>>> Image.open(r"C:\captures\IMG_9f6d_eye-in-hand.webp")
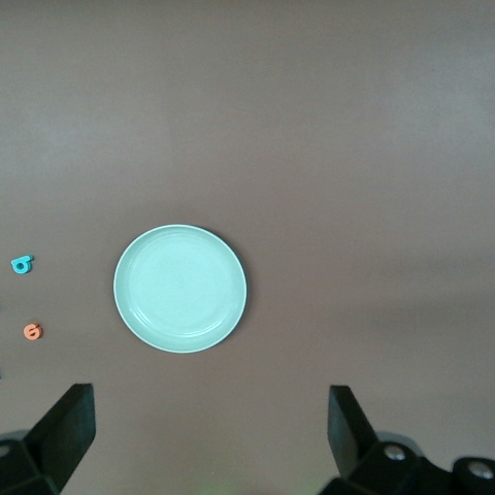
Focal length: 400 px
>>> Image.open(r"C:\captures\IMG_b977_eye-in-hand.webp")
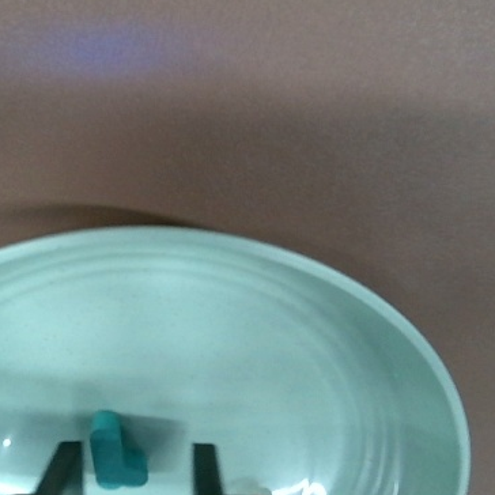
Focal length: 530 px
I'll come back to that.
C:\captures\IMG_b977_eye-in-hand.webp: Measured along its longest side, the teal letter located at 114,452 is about 0.9 inches.
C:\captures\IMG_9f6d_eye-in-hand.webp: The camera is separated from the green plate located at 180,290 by 24.1 inches.
